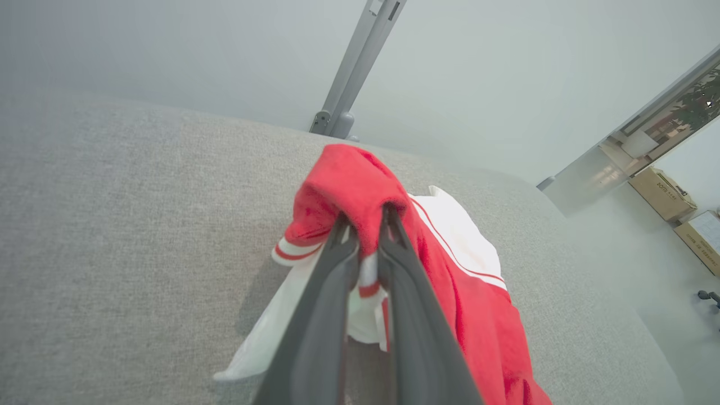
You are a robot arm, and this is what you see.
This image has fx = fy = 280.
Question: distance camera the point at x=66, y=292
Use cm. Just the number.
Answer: 14.0

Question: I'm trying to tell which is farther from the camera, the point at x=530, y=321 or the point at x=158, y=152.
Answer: point at x=530, y=321

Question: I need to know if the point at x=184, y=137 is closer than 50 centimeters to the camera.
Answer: yes

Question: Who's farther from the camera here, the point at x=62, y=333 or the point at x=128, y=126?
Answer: point at x=128, y=126

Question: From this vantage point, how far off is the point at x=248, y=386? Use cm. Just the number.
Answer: 15.3

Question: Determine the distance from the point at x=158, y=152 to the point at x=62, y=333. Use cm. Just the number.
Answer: 13.7

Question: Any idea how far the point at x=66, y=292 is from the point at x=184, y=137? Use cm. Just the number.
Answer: 14.2

